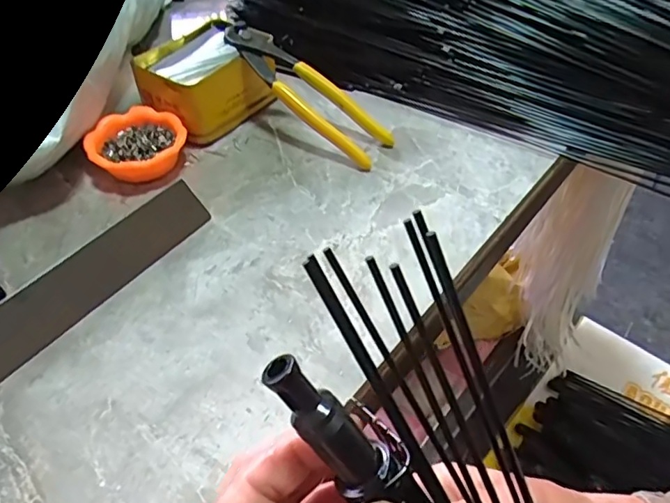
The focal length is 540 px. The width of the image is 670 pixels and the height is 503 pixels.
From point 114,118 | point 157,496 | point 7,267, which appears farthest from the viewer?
point 114,118

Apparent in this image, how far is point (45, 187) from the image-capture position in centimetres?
44.0

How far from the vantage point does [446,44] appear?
1.772 feet

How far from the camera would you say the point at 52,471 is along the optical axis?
0.278 metres

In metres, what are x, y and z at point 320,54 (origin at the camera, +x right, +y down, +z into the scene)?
(-0.016, -0.204, 0.559)

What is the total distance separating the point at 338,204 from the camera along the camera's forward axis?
42.1 cm

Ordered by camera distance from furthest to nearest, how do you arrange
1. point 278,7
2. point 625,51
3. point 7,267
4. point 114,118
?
point 278,7 > point 625,51 > point 114,118 > point 7,267

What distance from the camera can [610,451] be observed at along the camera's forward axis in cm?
101.8

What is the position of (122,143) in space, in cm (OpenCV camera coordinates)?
(-18.1, -9.2, 46.0)

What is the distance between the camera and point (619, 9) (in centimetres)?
55.6

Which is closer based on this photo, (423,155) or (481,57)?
(423,155)

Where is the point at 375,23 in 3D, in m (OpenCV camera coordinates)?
(0.042, -0.237, 0.561)

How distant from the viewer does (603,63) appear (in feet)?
1.702

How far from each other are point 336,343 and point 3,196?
0.298 meters

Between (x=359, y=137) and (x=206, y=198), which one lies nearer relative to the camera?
(x=206, y=198)

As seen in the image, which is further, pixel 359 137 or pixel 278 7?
pixel 278 7

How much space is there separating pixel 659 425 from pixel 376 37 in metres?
1.036

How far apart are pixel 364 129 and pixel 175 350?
258 millimetres

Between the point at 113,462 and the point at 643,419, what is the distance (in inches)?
45.96

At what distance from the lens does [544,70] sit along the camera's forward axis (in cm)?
52.0

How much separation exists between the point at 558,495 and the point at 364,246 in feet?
0.640

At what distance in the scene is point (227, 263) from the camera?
1.240ft

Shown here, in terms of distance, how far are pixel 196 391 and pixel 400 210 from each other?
0.659 ft
